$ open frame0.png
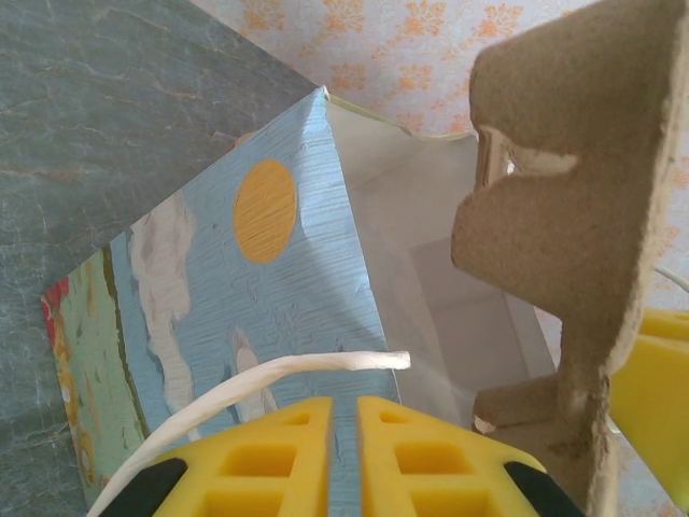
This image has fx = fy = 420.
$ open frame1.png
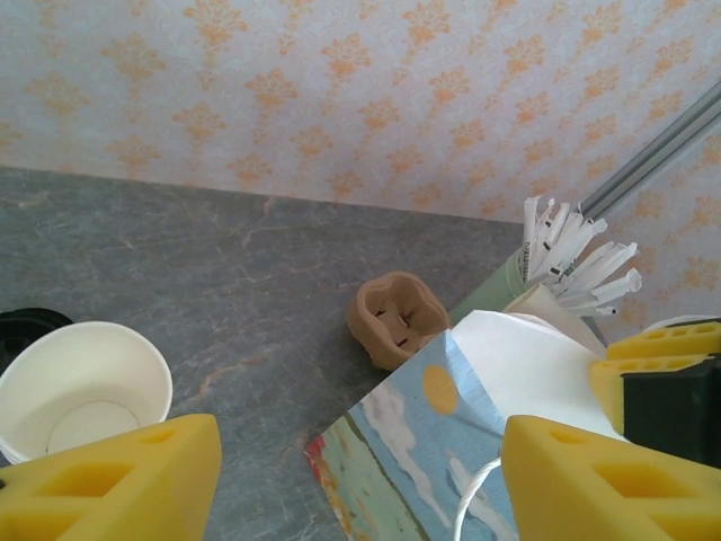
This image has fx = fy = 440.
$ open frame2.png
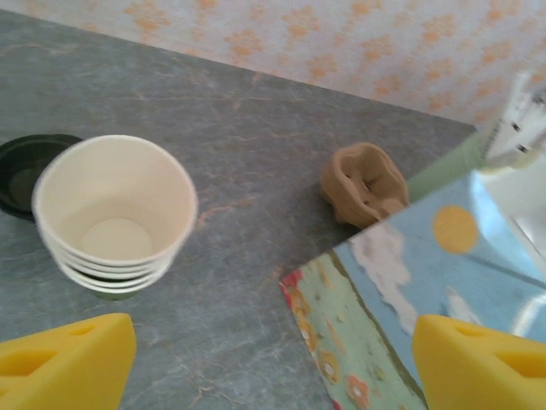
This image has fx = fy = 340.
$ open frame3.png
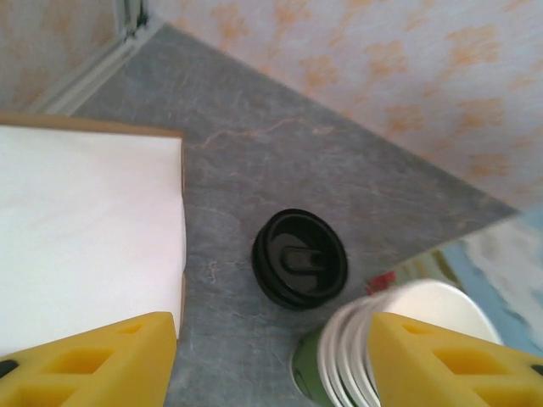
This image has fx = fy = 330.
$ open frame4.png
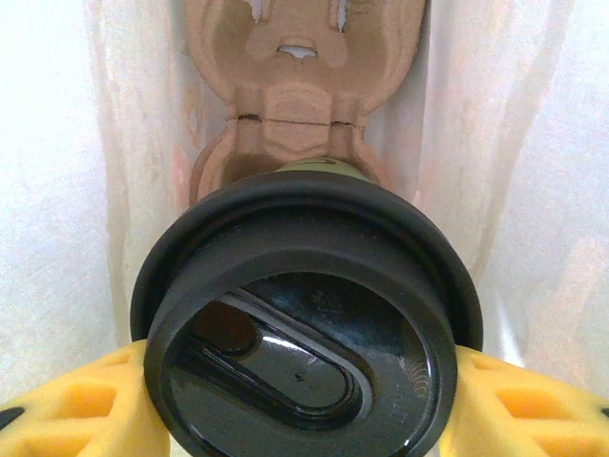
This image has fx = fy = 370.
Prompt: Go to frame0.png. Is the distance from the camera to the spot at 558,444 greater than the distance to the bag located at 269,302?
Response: No.

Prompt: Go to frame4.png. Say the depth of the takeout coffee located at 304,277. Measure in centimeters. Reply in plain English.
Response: In camera coordinates, the takeout coffee located at 304,277 has a depth of 7.6 cm.

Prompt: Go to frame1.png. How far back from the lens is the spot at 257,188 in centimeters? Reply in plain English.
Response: From where the picture was taken, the spot at 257,188 is about 63.0 cm away.

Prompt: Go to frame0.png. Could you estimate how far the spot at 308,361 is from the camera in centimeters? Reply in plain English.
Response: The distance from the camera to the spot at 308,361 comes out to 10.0 cm.

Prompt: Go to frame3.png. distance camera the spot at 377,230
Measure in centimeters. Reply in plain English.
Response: From the lens, the spot at 377,230 is about 42.5 cm away.

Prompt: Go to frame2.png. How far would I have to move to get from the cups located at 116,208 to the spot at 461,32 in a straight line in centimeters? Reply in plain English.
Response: Taking depth into account, the cups located at 116,208 and the spot at 461,32 are 59.0 cm apart.

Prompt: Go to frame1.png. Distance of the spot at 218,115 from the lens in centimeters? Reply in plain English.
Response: From the lens, the spot at 218,115 is about 52.5 cm away.

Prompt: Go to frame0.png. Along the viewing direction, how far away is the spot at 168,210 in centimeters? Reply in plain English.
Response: The image puts the spot at 168,210 at a depth of 16.2 cm.

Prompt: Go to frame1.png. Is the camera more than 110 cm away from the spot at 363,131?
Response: No.

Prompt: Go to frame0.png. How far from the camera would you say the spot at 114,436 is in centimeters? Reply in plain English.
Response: The spot at 114,436 has a depth from the camera of 22.7 cm.

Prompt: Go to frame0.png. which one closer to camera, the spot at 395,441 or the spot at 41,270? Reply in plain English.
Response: For the spot at 395,441 versus the spot at 41,270, closer to the camera is the spot at 395,441.

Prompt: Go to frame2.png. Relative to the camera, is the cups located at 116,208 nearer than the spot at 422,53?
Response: Yes.

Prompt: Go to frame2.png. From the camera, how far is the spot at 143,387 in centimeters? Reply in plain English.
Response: The spot at 143,387 is at a depth of 31.0 cm.

